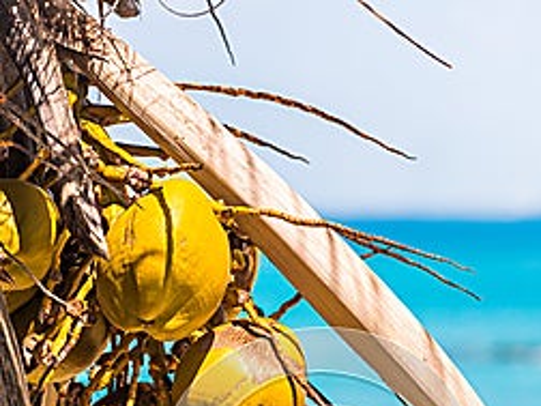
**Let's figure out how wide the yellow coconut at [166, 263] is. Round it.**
0.2 m

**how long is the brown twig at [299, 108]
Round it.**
0.4 m

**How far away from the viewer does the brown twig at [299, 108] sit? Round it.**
4.0 m

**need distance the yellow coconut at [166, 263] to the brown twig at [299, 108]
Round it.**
0.5 m

